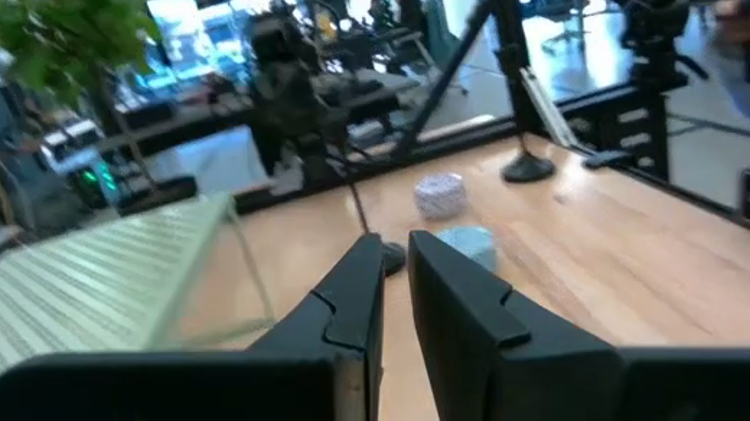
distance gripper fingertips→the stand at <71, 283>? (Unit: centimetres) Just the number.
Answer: 30.1
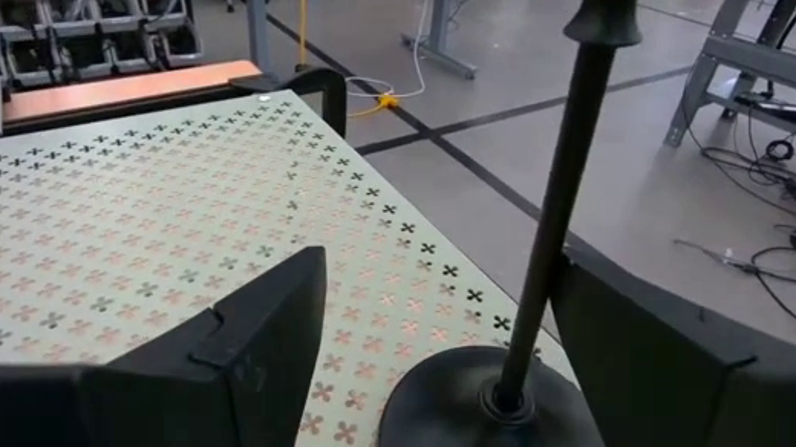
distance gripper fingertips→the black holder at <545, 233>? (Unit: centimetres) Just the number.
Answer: 2.5
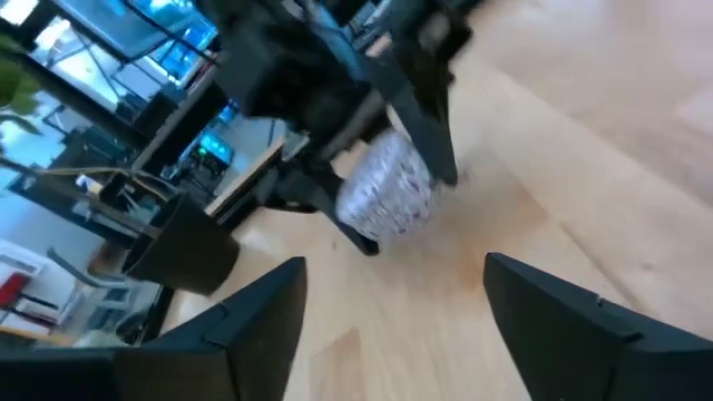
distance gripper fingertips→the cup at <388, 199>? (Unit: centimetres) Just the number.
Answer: 10.0
